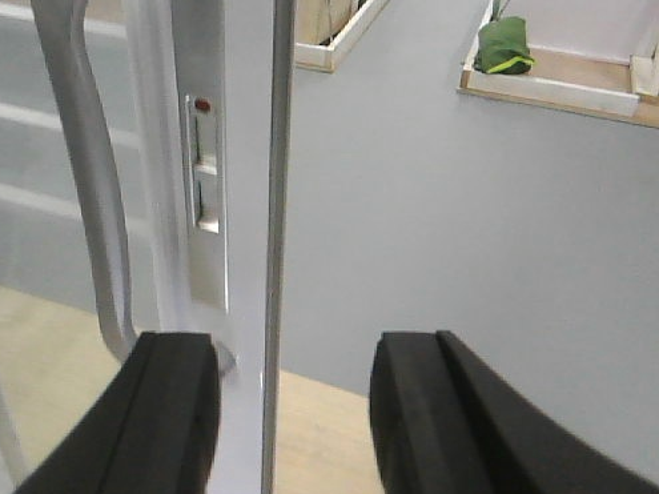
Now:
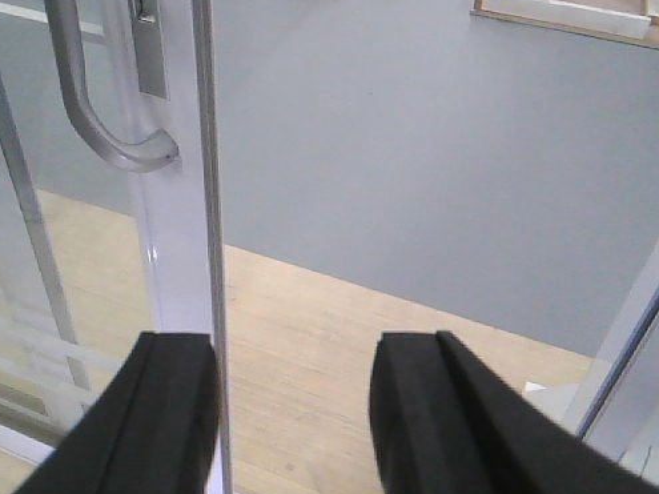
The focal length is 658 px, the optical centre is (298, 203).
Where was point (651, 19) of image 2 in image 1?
[639, 96]
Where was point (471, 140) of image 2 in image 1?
[466, 224]
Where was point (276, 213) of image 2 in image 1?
hidden
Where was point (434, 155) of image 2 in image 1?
[428, 241]
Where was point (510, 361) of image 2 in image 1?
hidden
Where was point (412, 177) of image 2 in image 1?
[405, 266]
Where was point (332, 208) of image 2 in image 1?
[321, 302]
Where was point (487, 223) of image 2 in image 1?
[488, 316]
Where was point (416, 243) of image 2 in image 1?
hidden
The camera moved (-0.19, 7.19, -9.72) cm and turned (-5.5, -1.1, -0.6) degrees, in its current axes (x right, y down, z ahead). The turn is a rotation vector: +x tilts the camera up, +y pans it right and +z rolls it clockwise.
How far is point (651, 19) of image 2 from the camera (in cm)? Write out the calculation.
Match in image 1: (639, 96)
Lens distortion: small
Corrected for the turn = (639, 96) rotated by (5.5, 1.1, 0.6) degrees = (664, 32)
Shift in x = 664 − 651 = 13 px
Pixels from centre = 664 − 298 = 366 px
Depth = (focal length × move right − pixels from centre × move ahead) ÷ shift = (658 × (-0.19) − 366 × (-9.72)) ÷ 13 = (-125.02 − (-3557.52)) ÷ 13 = 3432.5 ÷ 13 = 264.0 cm
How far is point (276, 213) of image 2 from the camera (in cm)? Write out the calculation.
Match in image 1: hidden, so can't triangulate
Estimated depth ≈ 164.2 cm
